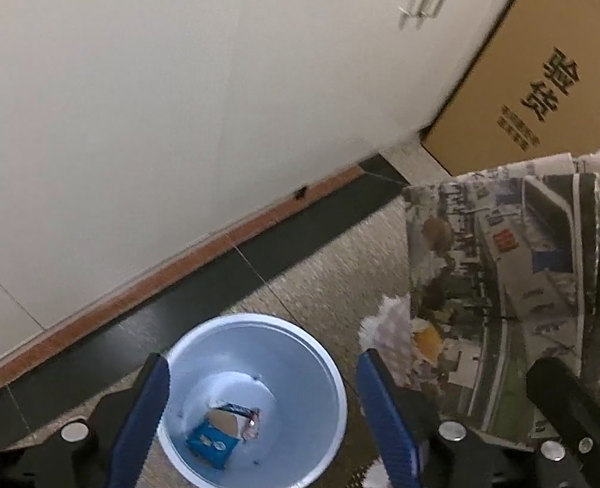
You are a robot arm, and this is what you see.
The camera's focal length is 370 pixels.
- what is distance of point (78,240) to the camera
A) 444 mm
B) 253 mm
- A
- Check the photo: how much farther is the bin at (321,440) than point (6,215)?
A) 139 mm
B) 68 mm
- A
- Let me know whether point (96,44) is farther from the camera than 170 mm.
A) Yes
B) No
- A
